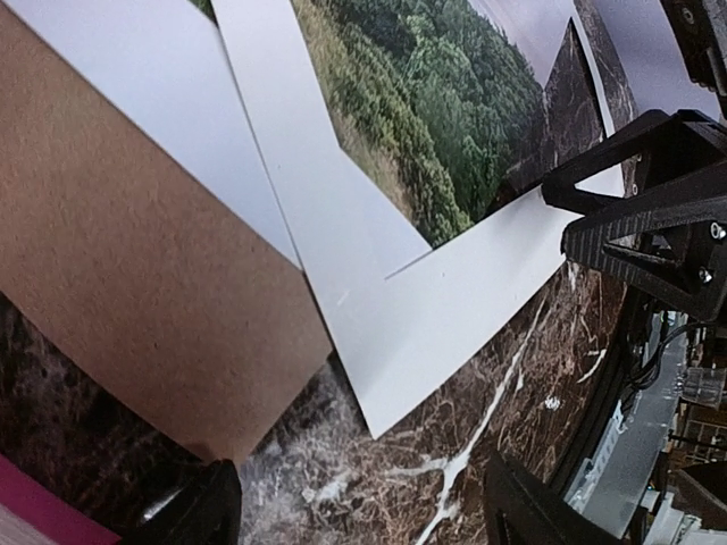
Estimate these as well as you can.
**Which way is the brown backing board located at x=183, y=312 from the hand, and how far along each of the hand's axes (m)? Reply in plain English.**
The brown backing board located at x=183, y=312 is 0.046 m left, 0.040 m up and 0.018 m forward.

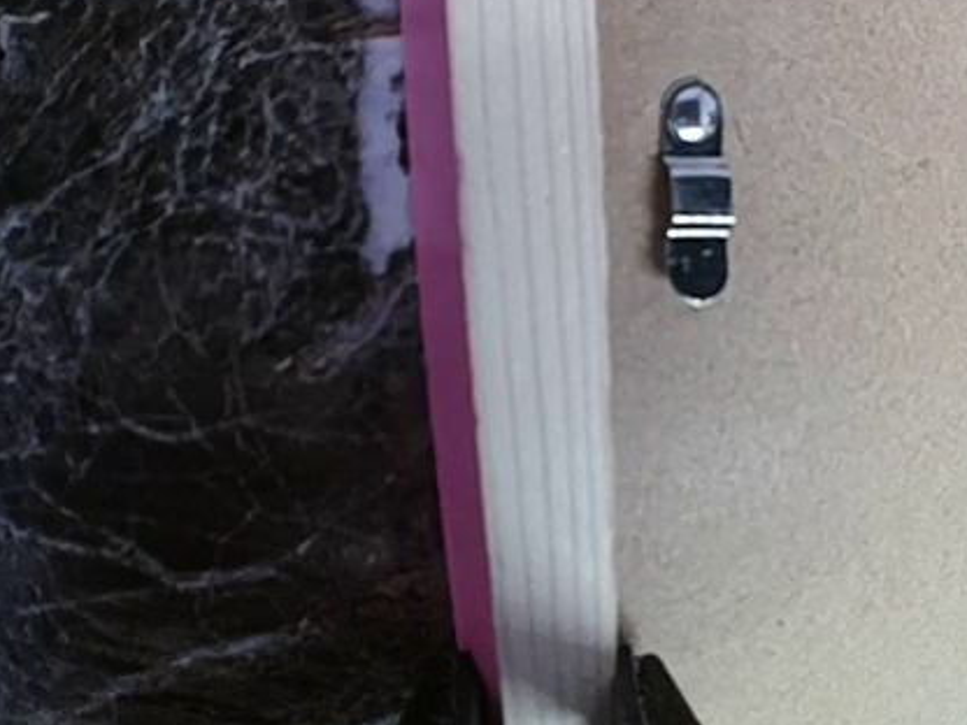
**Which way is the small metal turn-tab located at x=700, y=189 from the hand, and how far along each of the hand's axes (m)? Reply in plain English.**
The small metal turn-tab located at x=700, y=189 is 0.017 m right, 0.058 m up and 0.024 m forward.

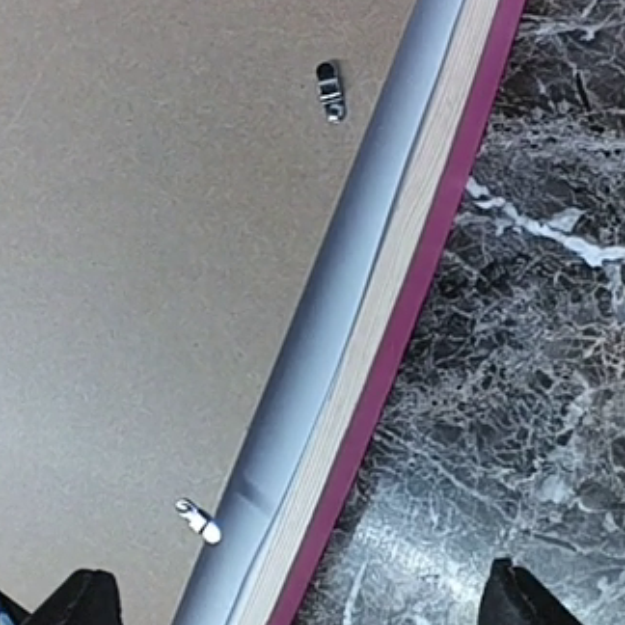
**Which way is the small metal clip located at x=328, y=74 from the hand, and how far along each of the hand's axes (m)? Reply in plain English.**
The small metal clip located at x=328, y=74 is 0.011 m right, 0.049 m up and 0.190 m forward.

